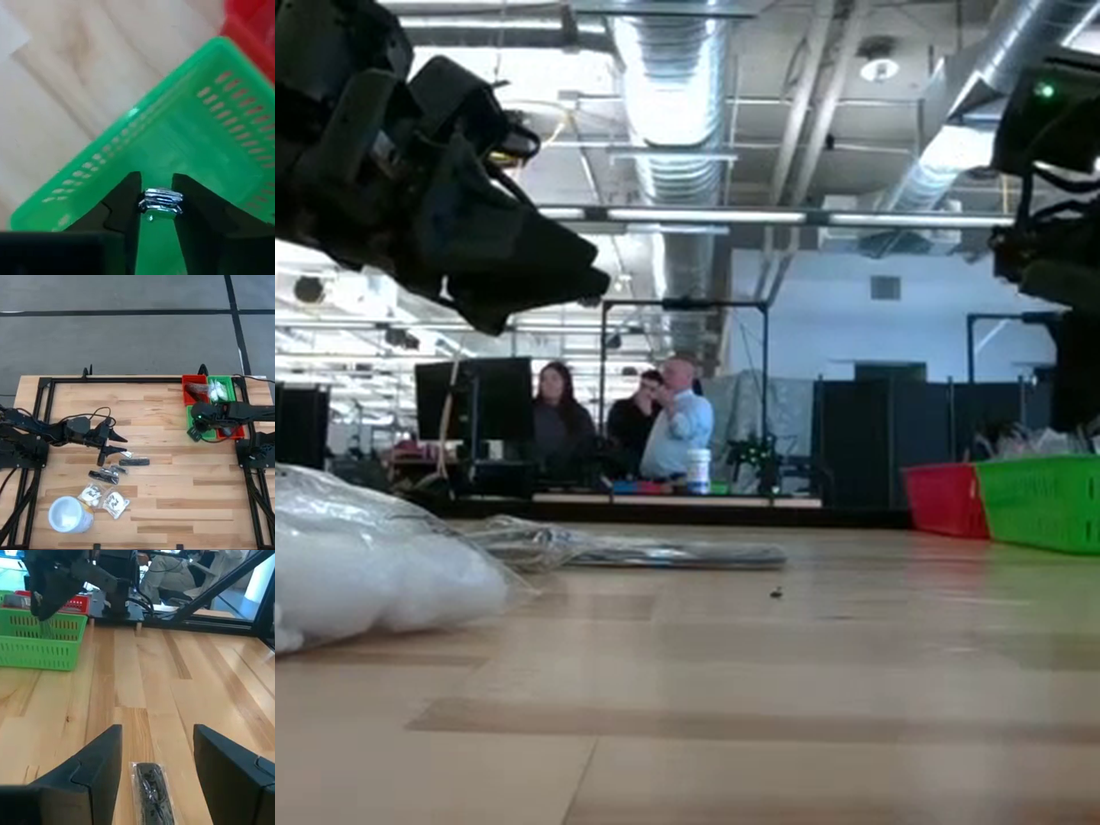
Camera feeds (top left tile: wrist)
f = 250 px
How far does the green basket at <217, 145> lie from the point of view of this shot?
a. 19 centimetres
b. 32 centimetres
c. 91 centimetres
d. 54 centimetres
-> a.
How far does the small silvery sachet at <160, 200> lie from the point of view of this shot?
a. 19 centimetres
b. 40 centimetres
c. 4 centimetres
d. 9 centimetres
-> d.
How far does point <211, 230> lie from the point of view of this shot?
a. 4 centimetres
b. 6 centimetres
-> b.
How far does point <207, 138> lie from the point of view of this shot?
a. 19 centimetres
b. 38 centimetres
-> a.
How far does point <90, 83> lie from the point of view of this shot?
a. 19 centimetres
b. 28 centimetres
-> a.
